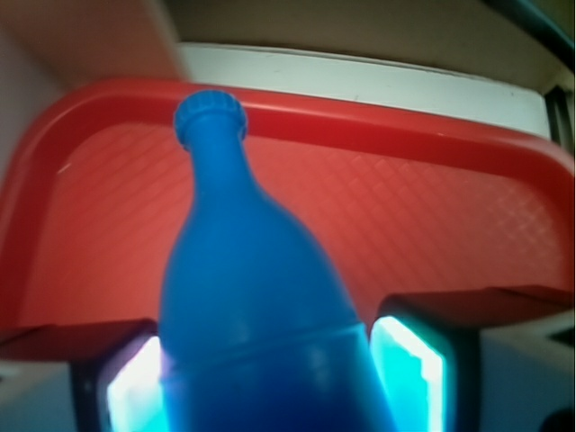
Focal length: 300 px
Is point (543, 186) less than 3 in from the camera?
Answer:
No.
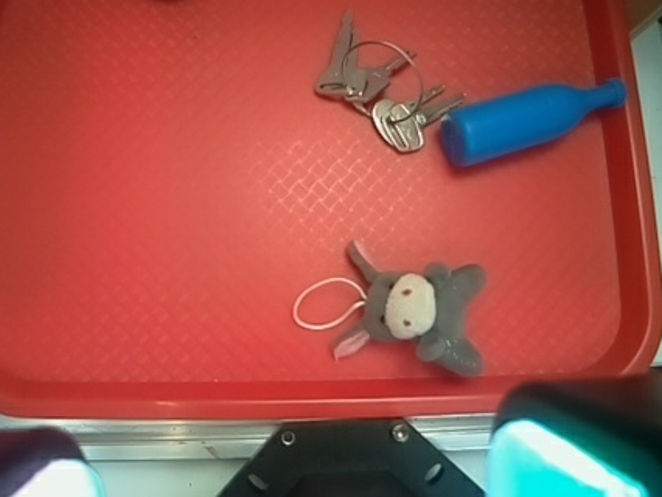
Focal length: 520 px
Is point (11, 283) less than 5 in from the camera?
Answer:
No.
